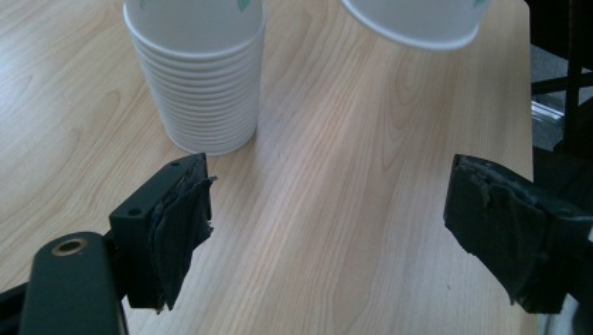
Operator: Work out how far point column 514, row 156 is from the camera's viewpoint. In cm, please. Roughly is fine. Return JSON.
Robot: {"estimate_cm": 27}
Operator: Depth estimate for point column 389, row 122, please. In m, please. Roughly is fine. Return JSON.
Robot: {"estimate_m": 0.27}
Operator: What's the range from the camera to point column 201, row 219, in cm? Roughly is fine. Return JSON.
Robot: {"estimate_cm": 9}
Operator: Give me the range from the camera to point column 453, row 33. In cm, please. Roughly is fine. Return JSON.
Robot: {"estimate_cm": 13}
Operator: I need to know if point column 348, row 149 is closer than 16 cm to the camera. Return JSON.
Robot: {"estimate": false}
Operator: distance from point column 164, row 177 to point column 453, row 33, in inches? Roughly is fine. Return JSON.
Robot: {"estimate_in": 5}
